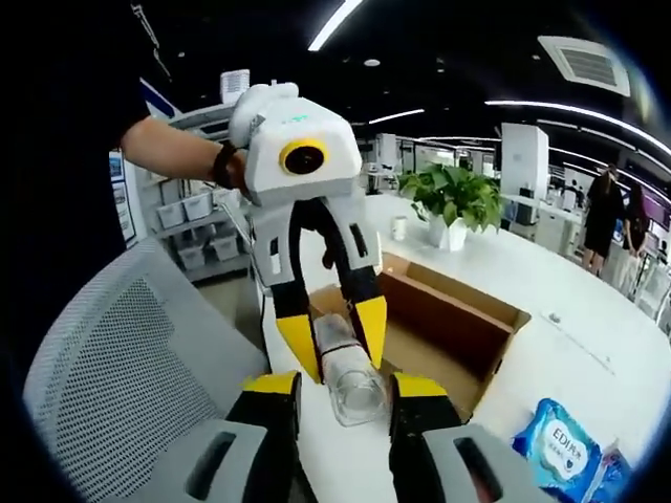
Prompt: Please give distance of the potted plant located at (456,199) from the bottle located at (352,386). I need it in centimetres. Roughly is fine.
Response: 67 centimetres

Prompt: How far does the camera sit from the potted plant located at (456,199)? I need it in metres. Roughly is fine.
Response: 0.60 metres

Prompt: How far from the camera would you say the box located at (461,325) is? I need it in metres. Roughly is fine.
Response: 0.30 metres

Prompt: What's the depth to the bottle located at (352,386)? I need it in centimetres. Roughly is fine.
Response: 9 centimetres

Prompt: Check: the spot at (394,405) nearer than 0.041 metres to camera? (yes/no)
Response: No

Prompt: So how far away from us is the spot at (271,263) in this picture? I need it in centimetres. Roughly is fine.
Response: 14 centimetres

